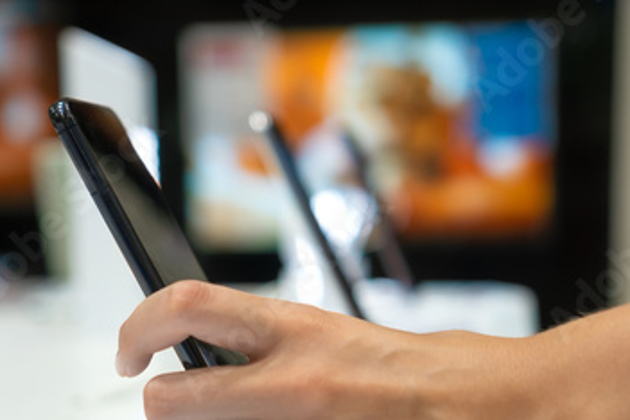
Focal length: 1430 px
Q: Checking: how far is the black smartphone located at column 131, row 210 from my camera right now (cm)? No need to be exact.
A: Roughly 52 cm
